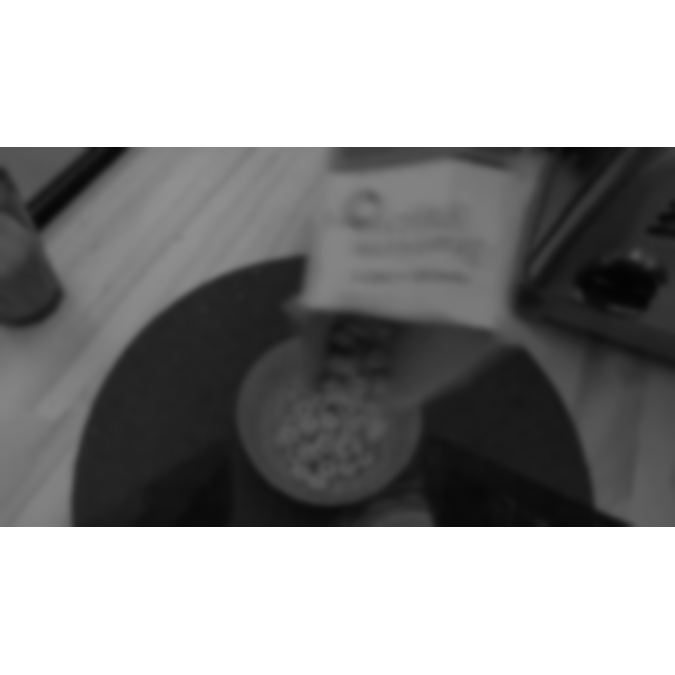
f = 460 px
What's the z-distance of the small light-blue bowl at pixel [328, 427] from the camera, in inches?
11.6 in
